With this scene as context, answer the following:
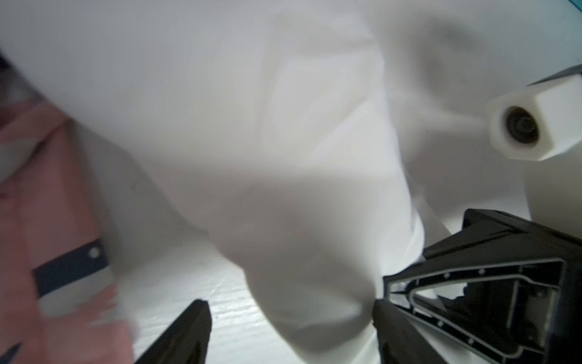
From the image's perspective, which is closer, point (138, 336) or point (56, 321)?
point (56, 321)

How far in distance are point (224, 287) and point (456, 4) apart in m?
0.289

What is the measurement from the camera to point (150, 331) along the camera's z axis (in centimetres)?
11.8

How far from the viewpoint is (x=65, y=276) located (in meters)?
0.090

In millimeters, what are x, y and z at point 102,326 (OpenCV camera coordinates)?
(-77, 55, 95)

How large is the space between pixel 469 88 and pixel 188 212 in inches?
10.40

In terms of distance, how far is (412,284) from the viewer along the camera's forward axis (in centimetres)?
11.9

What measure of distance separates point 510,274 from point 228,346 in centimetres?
15.0

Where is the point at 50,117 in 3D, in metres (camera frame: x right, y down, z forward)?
(-0.093, -0.023, 0.089)

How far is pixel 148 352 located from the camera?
0.219 feet

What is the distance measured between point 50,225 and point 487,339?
0.196 metres

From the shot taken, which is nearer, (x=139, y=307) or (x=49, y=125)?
(x=49, y=125)

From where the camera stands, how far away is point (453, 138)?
0.690 feet

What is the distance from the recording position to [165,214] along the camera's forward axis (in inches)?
4.66

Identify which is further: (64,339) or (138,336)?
(138,336)

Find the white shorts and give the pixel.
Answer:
[288, 164]

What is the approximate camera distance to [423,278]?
4.69 inches

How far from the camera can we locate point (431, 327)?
0.380 ft
